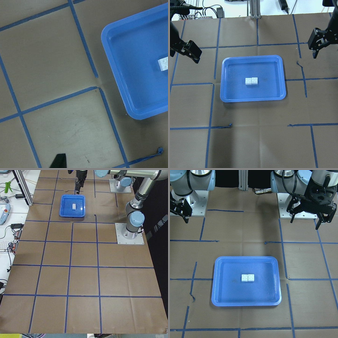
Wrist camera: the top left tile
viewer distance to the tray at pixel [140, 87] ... 50 cm
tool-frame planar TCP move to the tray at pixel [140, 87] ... right: 8 cm / up: 3 cm
